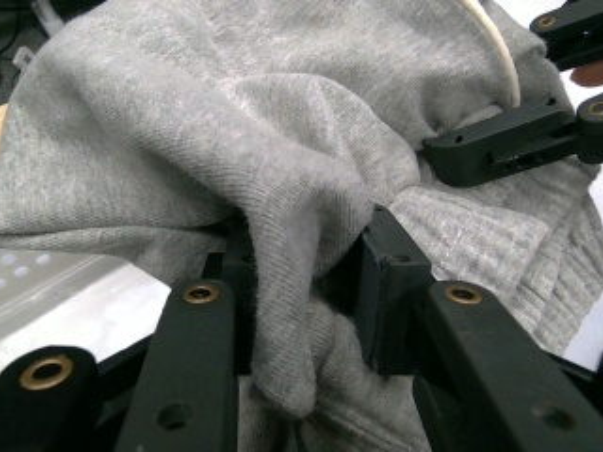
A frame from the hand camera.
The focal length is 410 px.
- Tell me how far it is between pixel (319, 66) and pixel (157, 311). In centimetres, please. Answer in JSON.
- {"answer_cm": 21.4}
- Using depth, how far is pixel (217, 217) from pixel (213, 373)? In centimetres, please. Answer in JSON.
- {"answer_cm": 5.1}
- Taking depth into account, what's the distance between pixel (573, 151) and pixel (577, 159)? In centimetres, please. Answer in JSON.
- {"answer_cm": 1.3}
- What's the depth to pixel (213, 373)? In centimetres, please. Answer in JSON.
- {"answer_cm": 5.5}
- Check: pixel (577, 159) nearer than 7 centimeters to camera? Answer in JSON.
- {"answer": false}
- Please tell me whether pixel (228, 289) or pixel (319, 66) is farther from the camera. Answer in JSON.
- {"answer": "pixel (319, 66)"}
